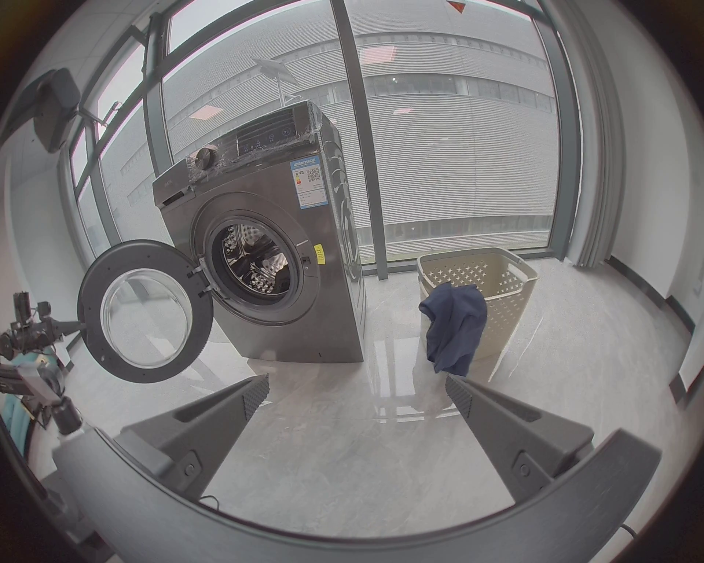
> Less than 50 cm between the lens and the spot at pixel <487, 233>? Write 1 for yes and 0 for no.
0
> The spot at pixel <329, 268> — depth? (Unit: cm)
49.9 cm
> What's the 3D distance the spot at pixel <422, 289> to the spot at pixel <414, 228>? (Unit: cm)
73.5 cm
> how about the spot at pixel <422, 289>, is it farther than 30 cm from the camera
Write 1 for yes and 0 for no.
1
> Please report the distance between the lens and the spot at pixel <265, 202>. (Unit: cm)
42.2 cm
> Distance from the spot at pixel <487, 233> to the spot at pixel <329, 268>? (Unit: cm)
127.5 cm
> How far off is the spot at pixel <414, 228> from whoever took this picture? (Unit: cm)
121.0 cm
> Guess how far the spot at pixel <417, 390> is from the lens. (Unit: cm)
58.2 cm
